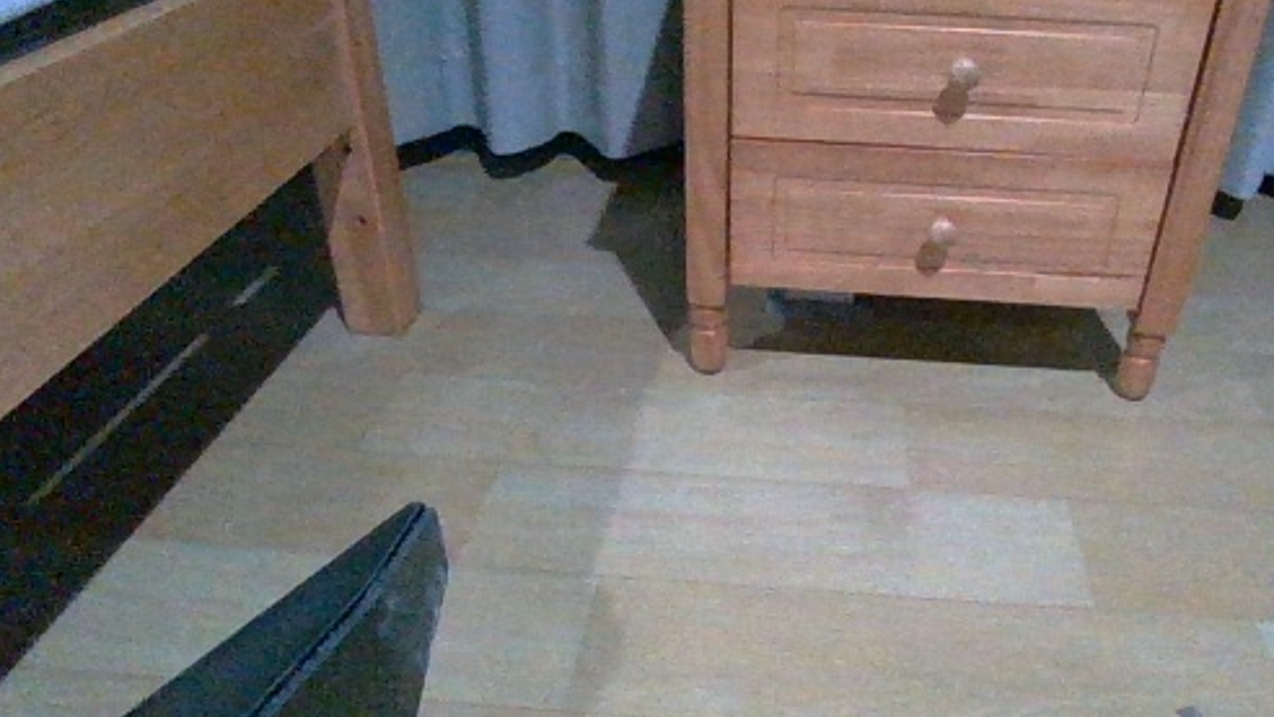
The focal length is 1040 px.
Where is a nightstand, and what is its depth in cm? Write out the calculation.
Pixel: (977, 14)
Endpoints: (686, 72), (1239, 106)
Size in the image = sqrt((1239 - 686)^2 + (106 - 72)^2) = 554 px
True size ≈ 43.3 cm
Distance = focal length * true size / size in the image = 1040 * 43.3 / 554 = 81.3 cm
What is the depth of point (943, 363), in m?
1.030
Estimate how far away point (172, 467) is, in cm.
84.7
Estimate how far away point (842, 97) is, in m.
0.820
